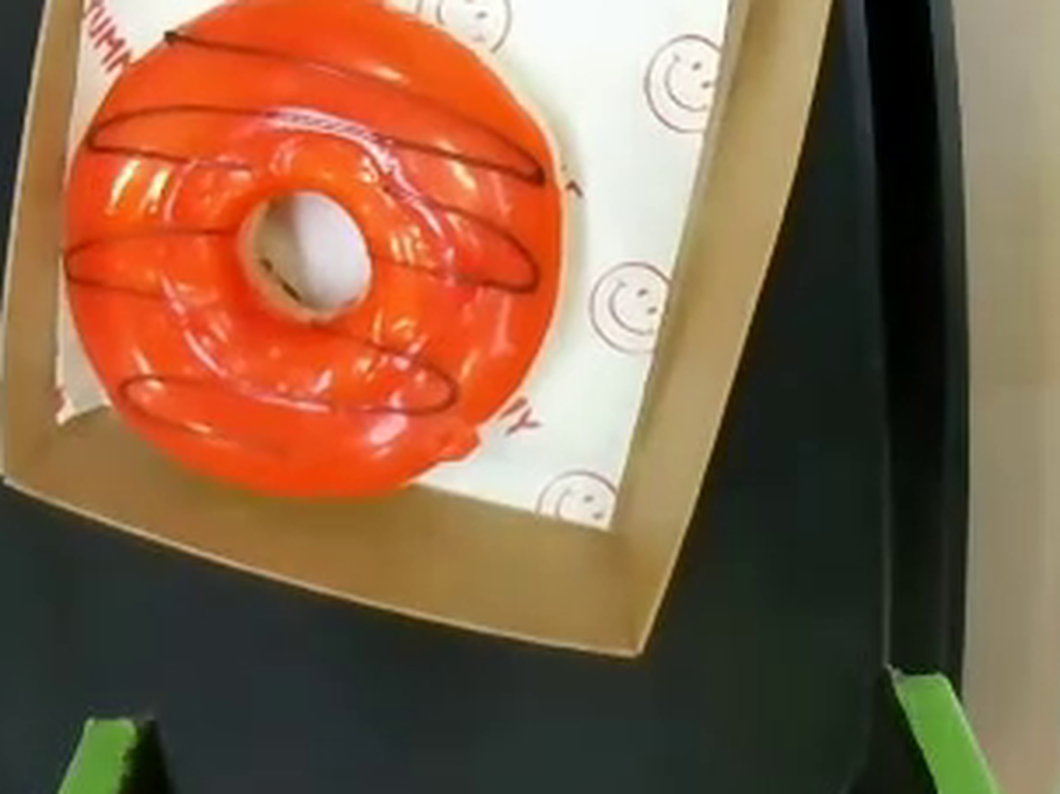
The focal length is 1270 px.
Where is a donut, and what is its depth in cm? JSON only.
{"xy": [292, 92], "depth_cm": 21.1}
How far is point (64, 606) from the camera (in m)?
0.285
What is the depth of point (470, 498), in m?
0.252
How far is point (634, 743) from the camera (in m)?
0.268
